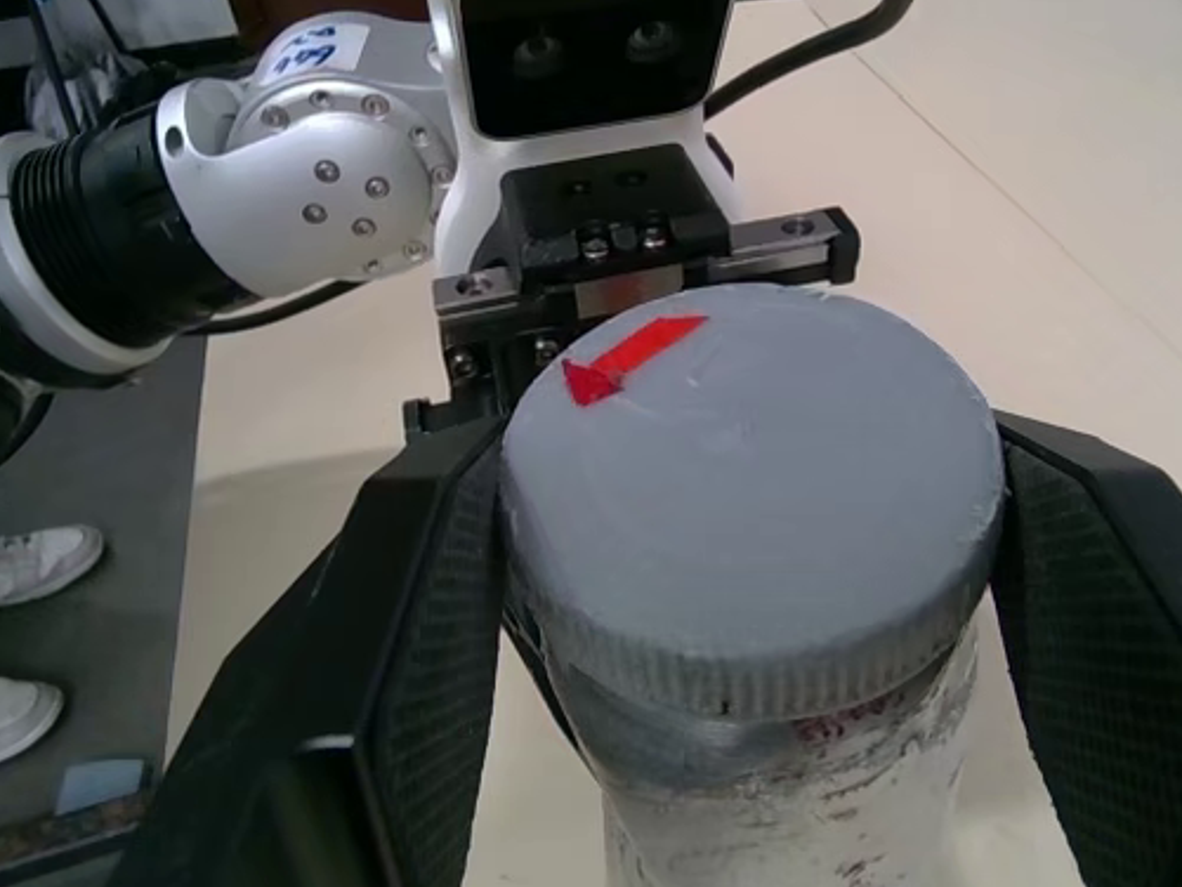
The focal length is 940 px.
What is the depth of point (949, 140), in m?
0.51
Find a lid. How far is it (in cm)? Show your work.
Position in the image: (756, 531)
Edges: (506, 502), (999, 502)
Size in the image = 999 − 506 = 493 px
True size ≈ 4.7 cm
Depth = focal length × true size ÷ size in the image = 940 × 4.7 ÷ 493 = 9.0 cm
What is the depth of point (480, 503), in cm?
8.7
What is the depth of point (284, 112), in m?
0.21
